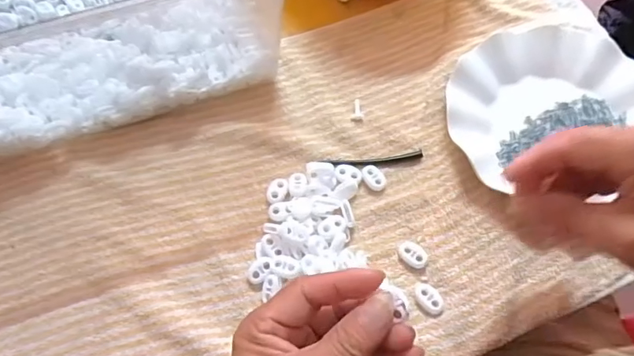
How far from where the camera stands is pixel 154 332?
33.7 cm

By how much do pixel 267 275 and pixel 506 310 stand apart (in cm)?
17.2

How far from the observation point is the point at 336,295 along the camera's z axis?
25.3cm

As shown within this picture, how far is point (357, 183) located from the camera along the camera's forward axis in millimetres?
389

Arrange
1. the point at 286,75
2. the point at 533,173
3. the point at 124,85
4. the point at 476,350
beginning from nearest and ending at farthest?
1. the point at 533,173
2. the point at 476,350
3. the point at 124,85
4. the point at 286,75

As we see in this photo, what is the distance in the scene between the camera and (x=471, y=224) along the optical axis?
14.86 inches

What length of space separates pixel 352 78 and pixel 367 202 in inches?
4.95

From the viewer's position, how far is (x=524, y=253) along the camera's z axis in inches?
14.30

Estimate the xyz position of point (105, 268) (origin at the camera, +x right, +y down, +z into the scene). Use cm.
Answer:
(-16.0, 6.8, 35.9)

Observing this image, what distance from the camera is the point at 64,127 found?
0.383 metres

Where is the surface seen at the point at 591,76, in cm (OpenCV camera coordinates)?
(24.3, -9.0, 43.6)

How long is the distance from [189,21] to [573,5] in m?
0.376

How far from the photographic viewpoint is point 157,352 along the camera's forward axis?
33.3 centimetres

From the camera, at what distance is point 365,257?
36.0cm

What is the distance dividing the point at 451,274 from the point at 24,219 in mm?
337

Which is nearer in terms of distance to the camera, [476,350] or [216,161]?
[476,350]

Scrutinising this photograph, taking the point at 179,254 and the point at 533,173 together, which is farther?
the point at 179,254

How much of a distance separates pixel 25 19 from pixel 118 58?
0.136m

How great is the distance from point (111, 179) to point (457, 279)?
286 mm

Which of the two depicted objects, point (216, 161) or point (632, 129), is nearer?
point (632, 129)

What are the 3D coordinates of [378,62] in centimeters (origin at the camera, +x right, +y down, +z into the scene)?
(5.8, -10.8, 45.5)

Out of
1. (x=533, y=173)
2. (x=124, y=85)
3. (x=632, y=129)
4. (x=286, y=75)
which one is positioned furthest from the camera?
(x=286, y=75)

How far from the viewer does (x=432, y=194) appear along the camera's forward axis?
38.7cm
